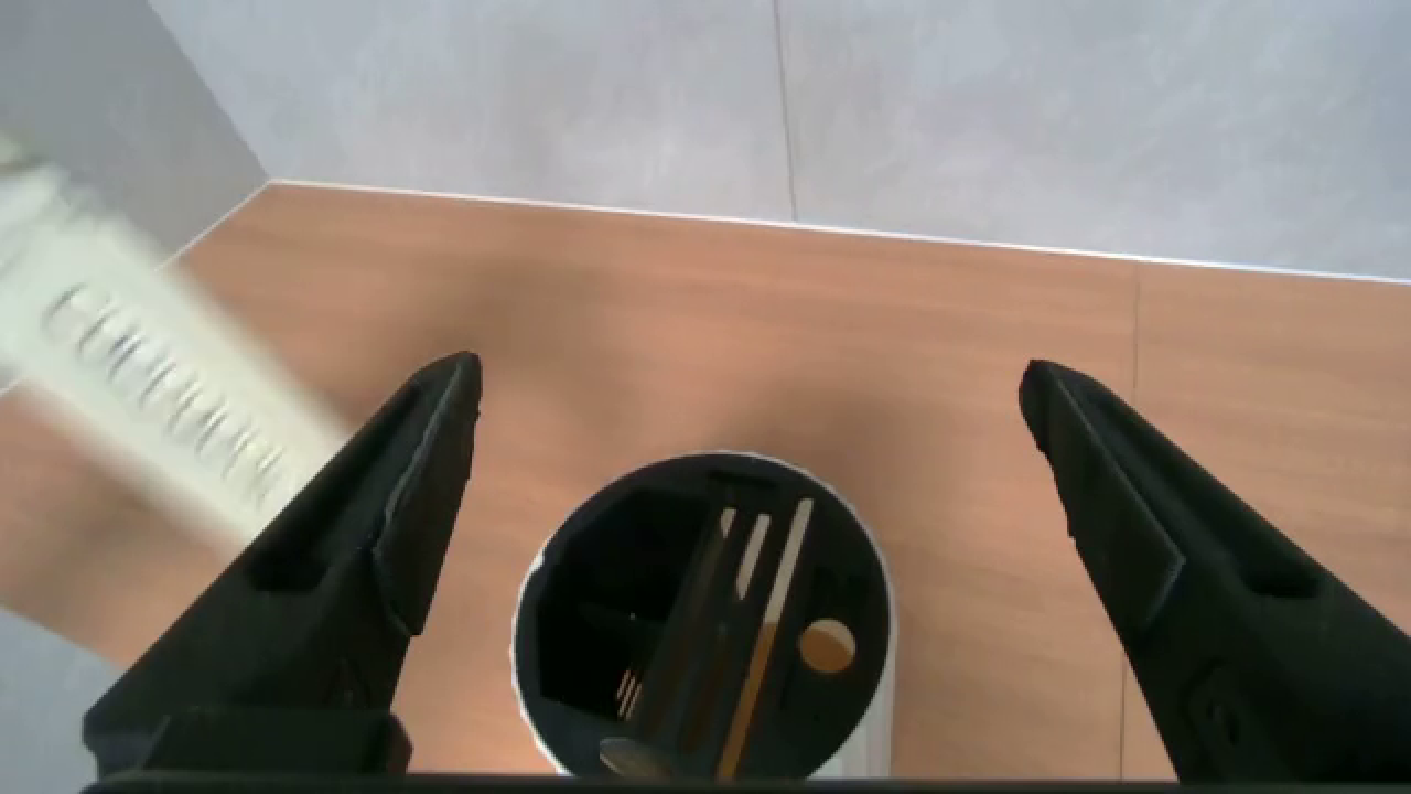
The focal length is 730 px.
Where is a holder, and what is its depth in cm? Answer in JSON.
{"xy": [530, 647], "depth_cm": 27.7}
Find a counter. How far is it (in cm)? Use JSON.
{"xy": [949, 331], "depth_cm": 63.8}
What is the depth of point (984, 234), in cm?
64.5
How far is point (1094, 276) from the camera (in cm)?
60.9
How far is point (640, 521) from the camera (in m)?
0.313
